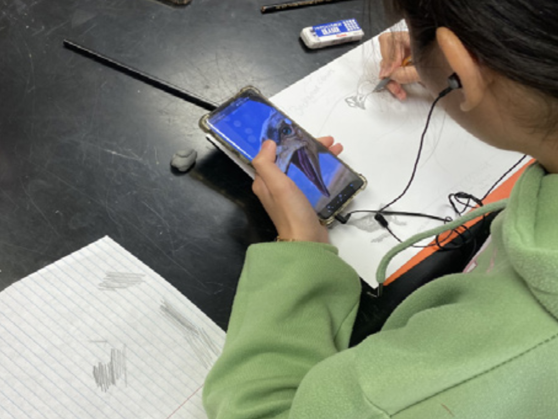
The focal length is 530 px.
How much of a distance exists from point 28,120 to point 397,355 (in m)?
0.56

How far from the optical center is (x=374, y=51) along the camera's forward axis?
0.80m

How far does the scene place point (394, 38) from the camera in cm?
67

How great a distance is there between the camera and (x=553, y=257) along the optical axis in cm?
31

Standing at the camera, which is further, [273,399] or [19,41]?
[19,41]

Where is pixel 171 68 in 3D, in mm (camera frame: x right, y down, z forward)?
(-152, -198, 755)

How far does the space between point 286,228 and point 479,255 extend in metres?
0.21

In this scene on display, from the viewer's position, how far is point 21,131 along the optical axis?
68 cm

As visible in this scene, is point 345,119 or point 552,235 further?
point 345,119

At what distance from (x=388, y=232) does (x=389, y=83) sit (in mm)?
241

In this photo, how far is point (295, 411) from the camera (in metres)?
0.43

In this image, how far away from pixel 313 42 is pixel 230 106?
0.63ft

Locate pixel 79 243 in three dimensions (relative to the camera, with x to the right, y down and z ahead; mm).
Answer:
(-225, 39, 606)

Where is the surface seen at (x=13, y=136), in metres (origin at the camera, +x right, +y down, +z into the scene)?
(-0.33, -0.09, 0.67)

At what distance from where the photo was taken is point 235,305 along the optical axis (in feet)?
1.86

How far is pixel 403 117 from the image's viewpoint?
0.75 meters

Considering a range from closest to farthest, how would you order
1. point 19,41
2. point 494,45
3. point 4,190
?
point 494,45, point 4,190, point 19,41

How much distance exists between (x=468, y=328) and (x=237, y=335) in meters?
0.26

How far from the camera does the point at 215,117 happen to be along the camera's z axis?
670 mm

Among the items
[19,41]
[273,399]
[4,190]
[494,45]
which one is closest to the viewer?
[494,45]

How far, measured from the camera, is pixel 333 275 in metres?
0.57

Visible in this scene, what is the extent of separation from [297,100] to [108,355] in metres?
0.41
